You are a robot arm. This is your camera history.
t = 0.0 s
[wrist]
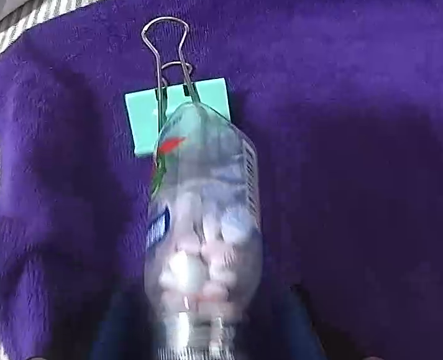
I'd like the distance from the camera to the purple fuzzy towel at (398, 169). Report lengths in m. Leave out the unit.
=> 0.151
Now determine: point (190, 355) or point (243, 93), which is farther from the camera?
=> point (243, 93)
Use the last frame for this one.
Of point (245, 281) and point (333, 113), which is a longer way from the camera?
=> point (333, 113)
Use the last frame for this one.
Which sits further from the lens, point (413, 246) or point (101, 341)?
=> point (413, 246)
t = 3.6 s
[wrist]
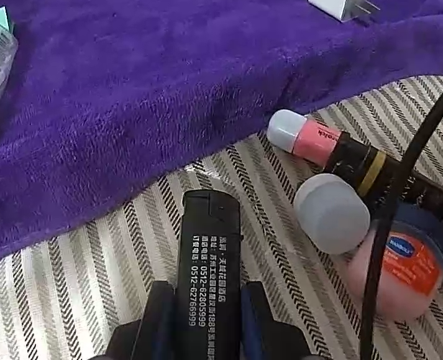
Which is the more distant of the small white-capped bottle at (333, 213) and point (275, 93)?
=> point (275, 93)
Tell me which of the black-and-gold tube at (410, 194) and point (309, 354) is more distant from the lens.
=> black-and-gold tube at (410, 194)
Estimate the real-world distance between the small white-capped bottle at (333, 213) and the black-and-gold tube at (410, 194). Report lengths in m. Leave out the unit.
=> 0.035
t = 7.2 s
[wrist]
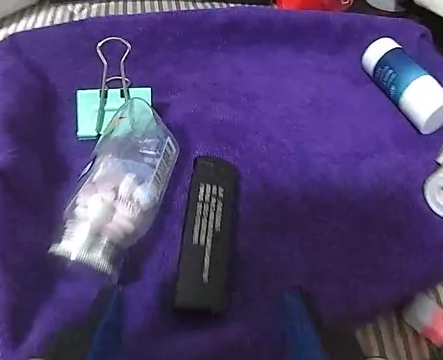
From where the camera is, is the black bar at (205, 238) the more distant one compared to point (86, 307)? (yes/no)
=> Yes.
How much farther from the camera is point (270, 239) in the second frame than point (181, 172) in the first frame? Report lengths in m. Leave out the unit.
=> 0.026
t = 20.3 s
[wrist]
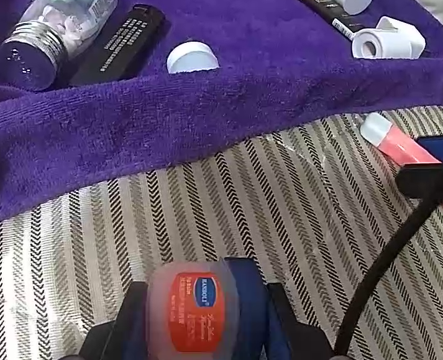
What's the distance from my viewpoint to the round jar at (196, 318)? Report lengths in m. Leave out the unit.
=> 0.104
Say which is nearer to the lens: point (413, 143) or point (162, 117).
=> point (162, 117)
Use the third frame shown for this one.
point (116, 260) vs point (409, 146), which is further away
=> point (409, 146)
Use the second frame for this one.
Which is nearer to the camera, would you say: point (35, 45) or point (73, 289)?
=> point (73, 289)
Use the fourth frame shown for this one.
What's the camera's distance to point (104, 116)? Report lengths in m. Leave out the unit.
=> 0.129
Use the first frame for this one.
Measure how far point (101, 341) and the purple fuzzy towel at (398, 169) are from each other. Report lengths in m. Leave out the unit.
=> 0.132
